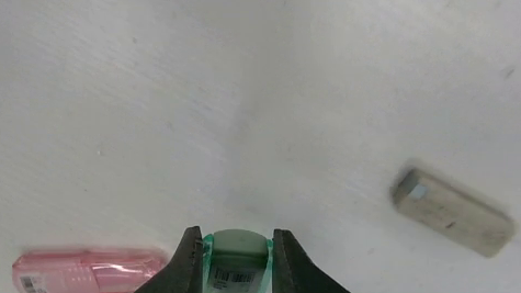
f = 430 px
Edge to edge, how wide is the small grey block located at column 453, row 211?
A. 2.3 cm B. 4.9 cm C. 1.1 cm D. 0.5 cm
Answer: A. 2.3 cm
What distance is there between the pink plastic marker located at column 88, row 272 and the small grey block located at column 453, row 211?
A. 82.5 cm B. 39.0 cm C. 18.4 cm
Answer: C. 18.4 cm
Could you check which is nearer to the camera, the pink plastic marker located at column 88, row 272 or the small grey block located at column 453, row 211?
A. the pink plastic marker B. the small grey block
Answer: B. the small grey block
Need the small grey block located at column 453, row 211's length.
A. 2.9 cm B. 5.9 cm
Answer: B. 5.9 cm
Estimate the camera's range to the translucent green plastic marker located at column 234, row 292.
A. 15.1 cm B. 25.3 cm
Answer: A. 15.1 cm
